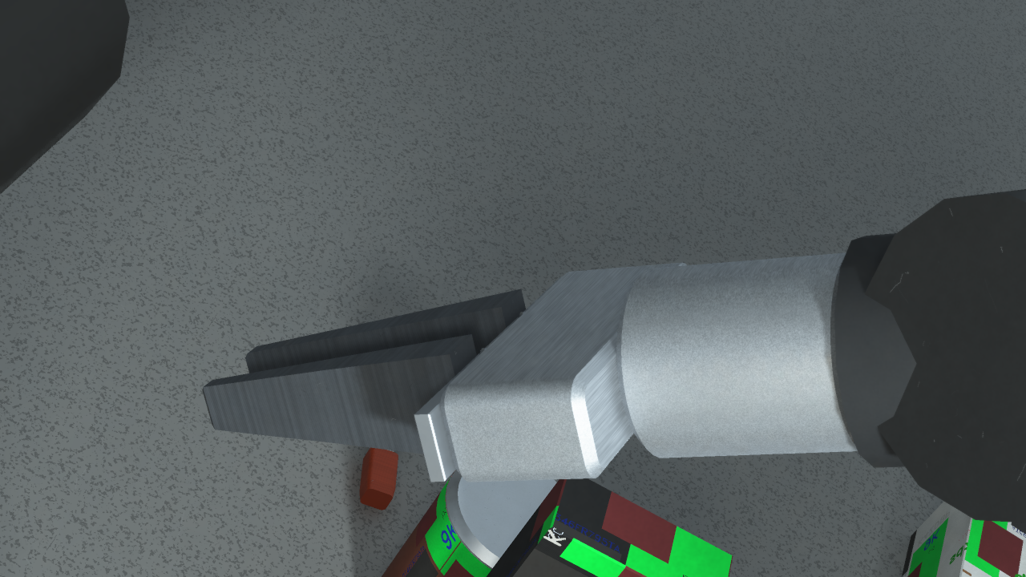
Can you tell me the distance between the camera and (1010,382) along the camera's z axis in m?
0.58

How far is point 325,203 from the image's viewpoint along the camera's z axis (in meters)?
1.21

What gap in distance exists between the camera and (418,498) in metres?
1.08

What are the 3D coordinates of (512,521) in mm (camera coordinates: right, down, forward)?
(0, 109, 940)

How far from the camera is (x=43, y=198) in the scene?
1106 mm

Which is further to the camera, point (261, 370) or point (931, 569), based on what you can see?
point (931, 569)

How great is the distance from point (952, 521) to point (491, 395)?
61.5 cm

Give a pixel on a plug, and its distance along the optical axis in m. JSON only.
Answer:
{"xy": [378, 478], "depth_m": 1.056}

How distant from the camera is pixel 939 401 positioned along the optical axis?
596 mm

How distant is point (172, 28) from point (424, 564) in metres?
0.46

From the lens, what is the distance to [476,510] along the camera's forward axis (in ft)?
3.06

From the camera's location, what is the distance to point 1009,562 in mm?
1145

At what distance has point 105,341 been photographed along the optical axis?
105.5 centimetres

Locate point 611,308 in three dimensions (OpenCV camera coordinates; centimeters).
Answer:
(3.4, 0.7, 68.7)

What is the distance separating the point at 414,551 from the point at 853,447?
0.36 meters

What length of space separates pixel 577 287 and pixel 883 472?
0.61 m

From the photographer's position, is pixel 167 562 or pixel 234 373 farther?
pixel 234 373

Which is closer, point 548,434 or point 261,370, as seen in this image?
point 548,434
